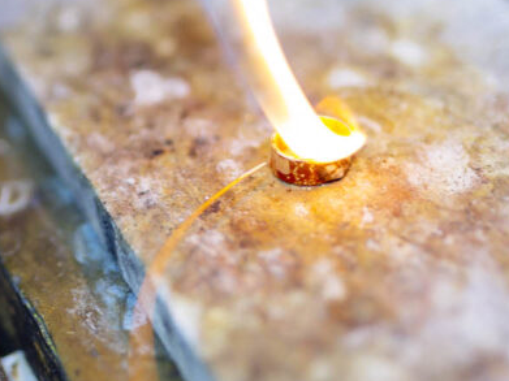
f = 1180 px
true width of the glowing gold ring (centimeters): 1.9
